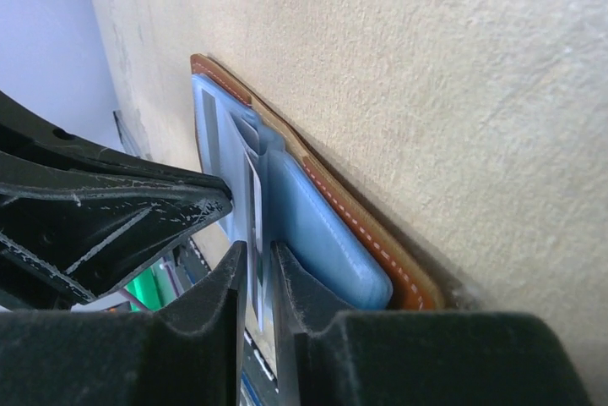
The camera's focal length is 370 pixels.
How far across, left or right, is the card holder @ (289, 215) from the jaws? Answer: 1.1 cm to the right
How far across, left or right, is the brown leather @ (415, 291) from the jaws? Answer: 3.7 cm to the right
